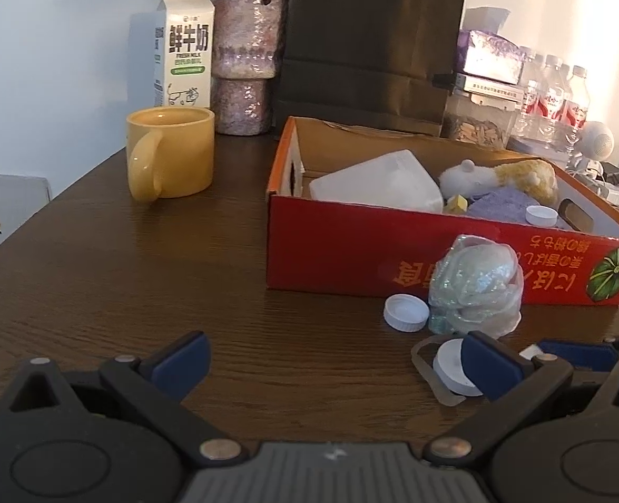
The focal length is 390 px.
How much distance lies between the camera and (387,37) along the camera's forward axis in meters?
0.51

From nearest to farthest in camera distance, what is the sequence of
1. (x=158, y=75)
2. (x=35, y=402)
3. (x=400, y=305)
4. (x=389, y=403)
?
(x=35, y=402)
(x=389, y=403)
(x=400, y=305)
(x=158, y=75)

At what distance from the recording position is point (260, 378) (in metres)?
0.20

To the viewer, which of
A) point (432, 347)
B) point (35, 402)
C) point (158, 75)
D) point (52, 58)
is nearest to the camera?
point (35, 402)

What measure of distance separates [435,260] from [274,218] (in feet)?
0.36

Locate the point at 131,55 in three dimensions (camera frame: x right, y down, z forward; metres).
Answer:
(-0.344, -0.365, 0.626)

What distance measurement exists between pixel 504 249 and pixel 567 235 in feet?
0.22

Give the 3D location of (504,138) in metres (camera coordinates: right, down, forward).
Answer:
(0.314, -0.181, 0.562)

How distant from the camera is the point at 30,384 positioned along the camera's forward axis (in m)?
0.07

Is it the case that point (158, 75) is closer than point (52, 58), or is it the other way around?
point (158, 75)

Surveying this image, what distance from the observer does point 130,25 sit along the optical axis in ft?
1.96

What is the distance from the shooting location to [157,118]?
1.321ft

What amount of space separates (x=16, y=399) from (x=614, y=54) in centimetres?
95.5

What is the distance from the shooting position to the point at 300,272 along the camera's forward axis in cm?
26.2

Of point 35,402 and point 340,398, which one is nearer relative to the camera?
point 35,402

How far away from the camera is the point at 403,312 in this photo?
0.25 m

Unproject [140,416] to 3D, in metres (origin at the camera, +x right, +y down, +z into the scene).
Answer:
(-0.035, 0.034, 0.070)

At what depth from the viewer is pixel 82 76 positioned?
0.65 meters

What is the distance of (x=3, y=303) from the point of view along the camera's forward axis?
0.22m

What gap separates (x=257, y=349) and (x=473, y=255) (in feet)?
0.46

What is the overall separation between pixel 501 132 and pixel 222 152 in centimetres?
43.5

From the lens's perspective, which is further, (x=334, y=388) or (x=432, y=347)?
(x=432, y=347)

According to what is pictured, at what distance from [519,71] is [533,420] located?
0.59m
